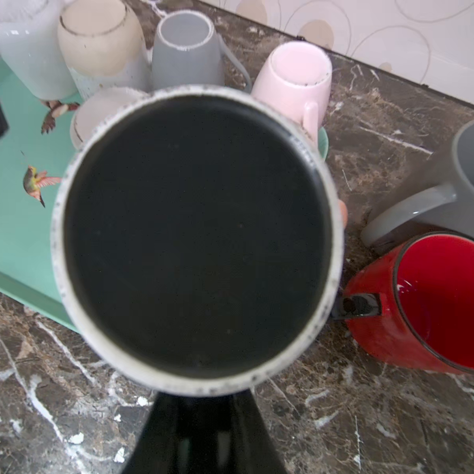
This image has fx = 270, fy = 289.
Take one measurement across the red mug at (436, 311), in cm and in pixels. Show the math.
Real span ~ 9.0 cm
Opposite edges: (429, 370), (447, 232)
Apparent span = sqrt((447 - 429)**2 + (370 - 232)**2) = 139 px
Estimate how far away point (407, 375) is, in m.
0.23
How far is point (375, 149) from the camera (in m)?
0.32
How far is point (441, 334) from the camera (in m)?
0.22
